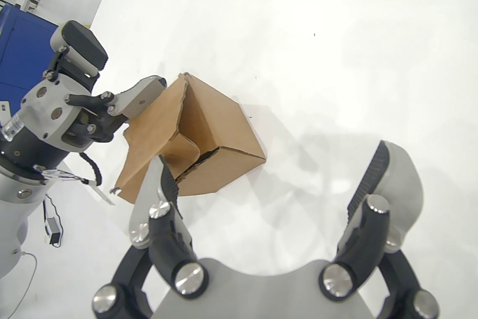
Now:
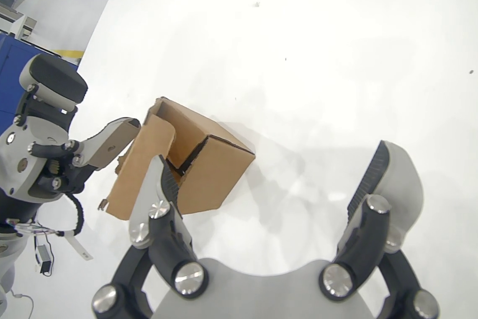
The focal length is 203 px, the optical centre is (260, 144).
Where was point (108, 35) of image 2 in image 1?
[115, 7]
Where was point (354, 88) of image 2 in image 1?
[387, 71]
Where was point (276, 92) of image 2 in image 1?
[298, 72]
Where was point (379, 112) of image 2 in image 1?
[413, 99]
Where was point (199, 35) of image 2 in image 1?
[214, 7]
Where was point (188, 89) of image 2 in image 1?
[201, 67]
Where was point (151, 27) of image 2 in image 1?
out of view
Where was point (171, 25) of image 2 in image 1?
out of view
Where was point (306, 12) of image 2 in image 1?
out of view
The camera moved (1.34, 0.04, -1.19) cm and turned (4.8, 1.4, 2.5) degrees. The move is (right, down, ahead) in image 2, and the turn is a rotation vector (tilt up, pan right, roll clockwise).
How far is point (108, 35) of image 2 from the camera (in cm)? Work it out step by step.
Match in image 1: (115, 7)
Lens distortion: too large to triangulate
Depth ≈ 47.4 cm
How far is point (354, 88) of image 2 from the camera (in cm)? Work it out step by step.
Match in image 1: (387, 71)
Lens distortion: small
Corrected for the turn = (387, 71) rotated by (-4.8, -1.4, -2.5) degrees = (374, 85)
Shift in x = 374 - 354 = 20 px
Pixels from centre = 374 - 260 = 114 px
Depth = (focal length * move right - pixels from centre * move ahead) / shift = (203 * 1.34 - 114 * (-1.19)) / 20 = (272.02 - (-135.66)) / 20 = 407.68 / 20 = 20.4 cm
